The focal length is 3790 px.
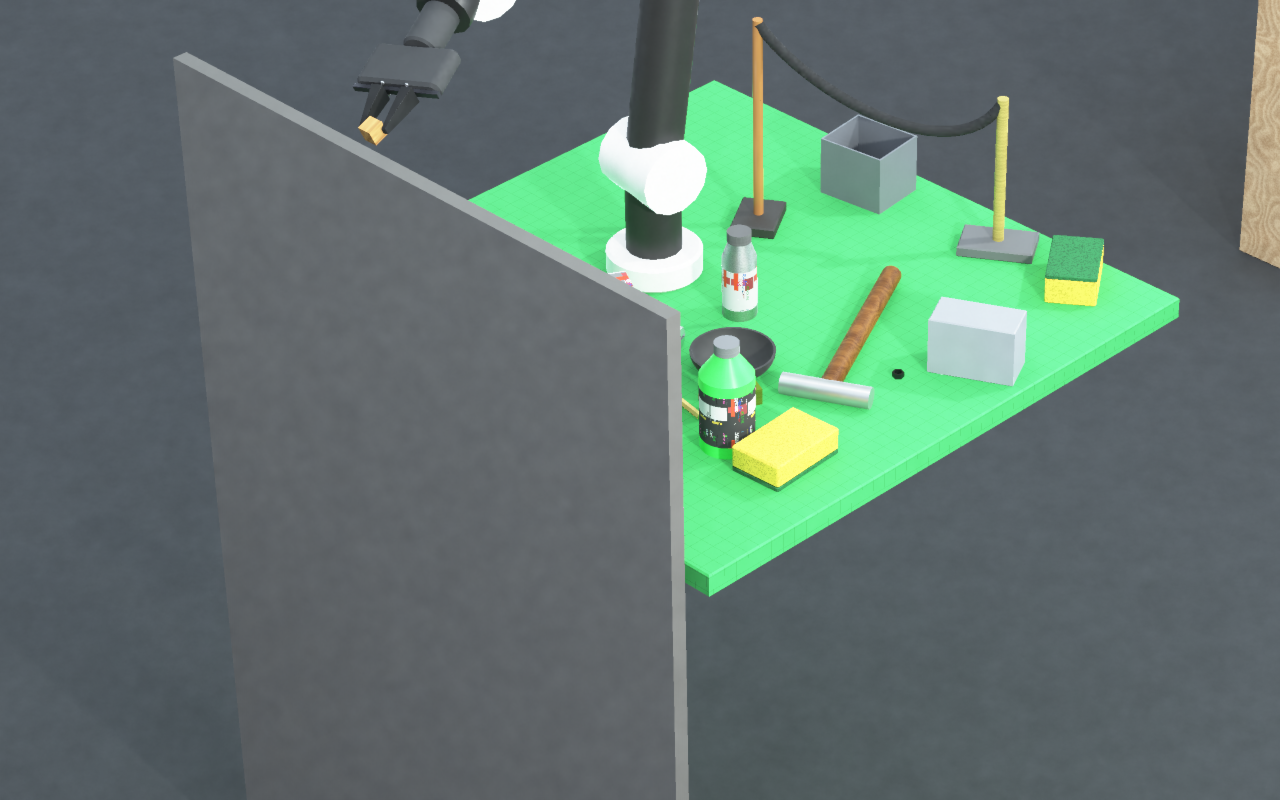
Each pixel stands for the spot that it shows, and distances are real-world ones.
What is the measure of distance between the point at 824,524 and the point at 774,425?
0.462 feet

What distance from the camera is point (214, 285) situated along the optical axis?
4.566m

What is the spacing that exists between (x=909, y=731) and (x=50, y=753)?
47.13 inches

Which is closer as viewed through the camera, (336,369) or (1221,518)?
(336,369)

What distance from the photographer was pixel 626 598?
418.6cm

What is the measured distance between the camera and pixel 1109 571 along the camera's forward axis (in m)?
5.592

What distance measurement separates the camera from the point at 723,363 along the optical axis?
430.8 centimetres

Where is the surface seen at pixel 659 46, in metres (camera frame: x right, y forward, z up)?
(0.023, 4.520, 0.421)

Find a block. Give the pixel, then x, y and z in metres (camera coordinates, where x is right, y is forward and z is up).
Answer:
(976, 341), at (0.395, 4.457, 0.069)

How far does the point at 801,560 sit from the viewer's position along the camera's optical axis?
5631mm

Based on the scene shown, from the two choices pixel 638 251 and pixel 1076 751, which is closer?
pixel 638 251

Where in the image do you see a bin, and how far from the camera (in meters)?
[868, 164], 4.788 meters

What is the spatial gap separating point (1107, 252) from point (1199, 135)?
441 millimetres

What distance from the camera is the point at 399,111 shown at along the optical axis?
435.8cm

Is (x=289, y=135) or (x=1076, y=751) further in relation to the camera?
(x=1076, y=751)

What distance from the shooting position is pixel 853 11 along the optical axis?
709.6 cm

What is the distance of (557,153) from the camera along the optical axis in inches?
262.58

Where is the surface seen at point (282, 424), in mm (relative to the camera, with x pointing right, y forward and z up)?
(-432, 4580, -30)

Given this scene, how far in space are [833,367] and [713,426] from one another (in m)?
0.207
